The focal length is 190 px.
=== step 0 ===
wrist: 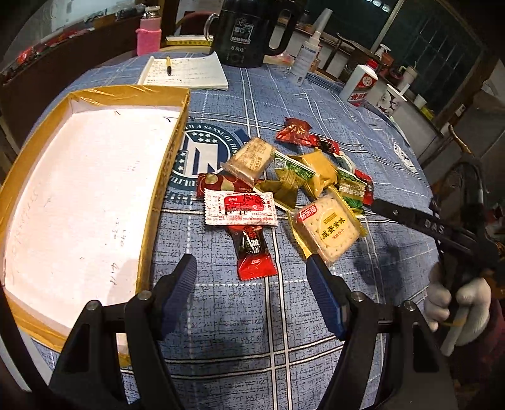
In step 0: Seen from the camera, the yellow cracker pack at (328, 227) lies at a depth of 20 cm.
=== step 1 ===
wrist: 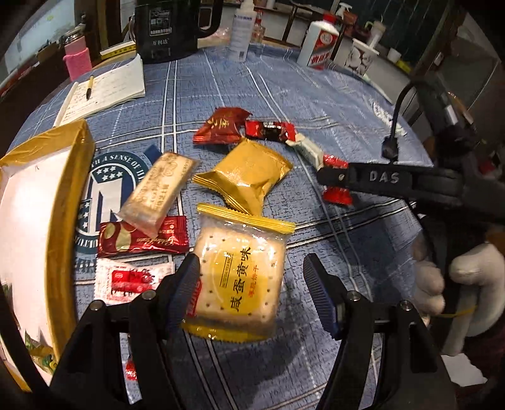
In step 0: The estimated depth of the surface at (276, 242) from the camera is 19 cm.
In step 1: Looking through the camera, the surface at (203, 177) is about 16 cm away.
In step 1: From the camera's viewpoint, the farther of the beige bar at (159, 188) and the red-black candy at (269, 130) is the red-black candy.
